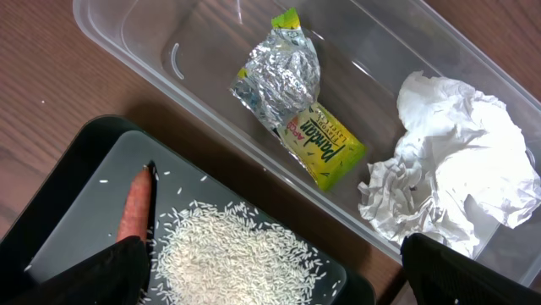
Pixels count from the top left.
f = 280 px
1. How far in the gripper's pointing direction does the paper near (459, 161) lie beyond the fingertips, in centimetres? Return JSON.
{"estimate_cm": 11.2}
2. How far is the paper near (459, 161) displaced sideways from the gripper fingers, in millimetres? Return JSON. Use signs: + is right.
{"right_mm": 142}
